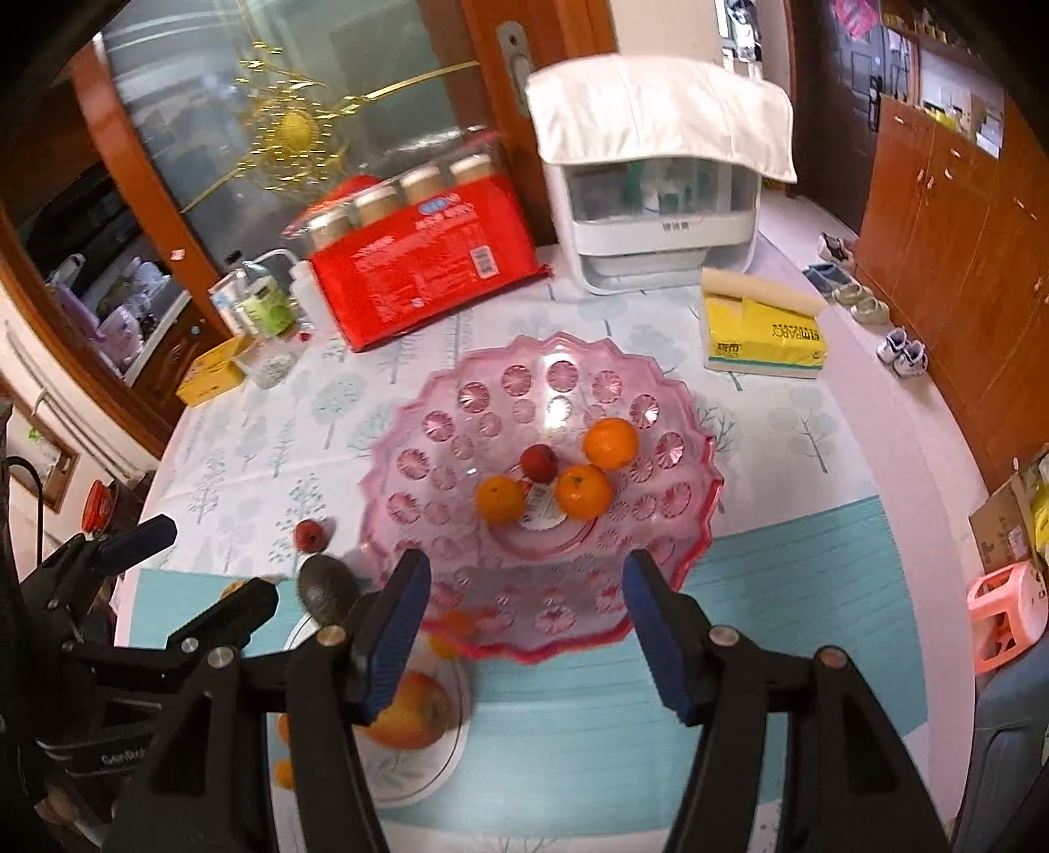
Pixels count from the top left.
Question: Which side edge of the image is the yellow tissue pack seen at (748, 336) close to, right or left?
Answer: right

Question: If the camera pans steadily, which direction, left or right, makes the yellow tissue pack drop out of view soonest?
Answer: left

